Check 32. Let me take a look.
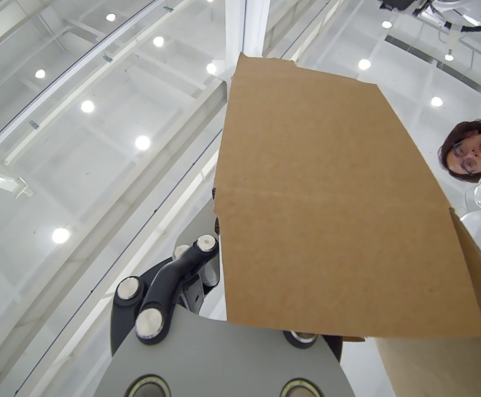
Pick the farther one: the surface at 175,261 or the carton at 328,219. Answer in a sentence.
I think the surface at 175,261.
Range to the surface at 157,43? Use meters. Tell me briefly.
About 3.67 m.
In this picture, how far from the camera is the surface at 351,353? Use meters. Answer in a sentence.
It's about 3.01 m away.
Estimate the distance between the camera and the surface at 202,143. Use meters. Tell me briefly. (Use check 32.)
3.88 m.
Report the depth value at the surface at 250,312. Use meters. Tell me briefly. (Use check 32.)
Estimated at 0.05 m.
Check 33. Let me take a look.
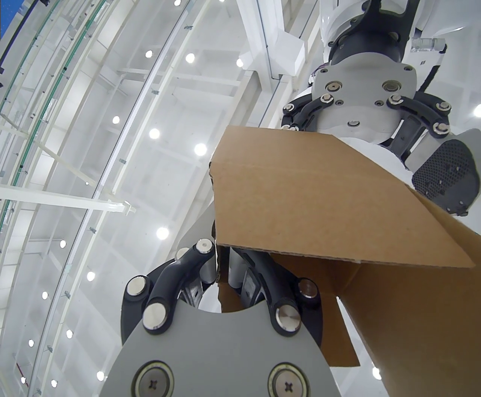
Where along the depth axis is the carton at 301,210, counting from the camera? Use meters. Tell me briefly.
About 0.07 m from the camera.
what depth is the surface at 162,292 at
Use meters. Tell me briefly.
Approximately 0.07 m.
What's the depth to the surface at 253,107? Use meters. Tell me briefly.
About 3.99 m.
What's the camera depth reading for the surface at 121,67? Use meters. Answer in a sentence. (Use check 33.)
The depth is 4.04 m.
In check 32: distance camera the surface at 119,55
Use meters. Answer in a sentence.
That's 3.01 m.
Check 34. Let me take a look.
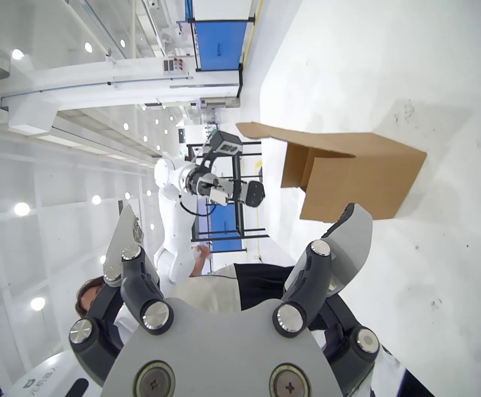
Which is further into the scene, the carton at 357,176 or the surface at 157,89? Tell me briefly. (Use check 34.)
Looks like the surface at 157,89.
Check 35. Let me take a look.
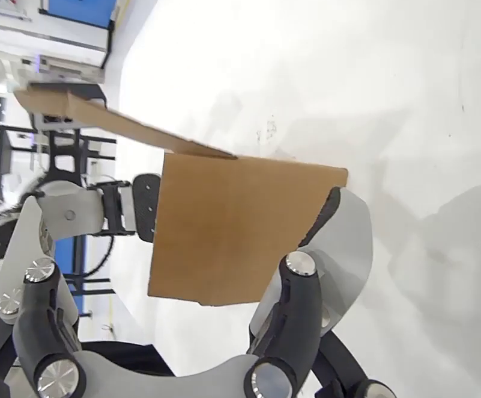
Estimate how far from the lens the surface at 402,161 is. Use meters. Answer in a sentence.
I'd estimate 0.16 m.
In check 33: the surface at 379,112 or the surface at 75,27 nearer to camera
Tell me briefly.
the surface at 379,112
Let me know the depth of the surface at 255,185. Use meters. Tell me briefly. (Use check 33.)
Close to 0.07 m.
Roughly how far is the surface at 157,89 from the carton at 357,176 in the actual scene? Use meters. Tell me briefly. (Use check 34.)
roughly 3.77 m
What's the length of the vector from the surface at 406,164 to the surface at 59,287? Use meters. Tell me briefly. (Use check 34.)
About 5.22 m apart.
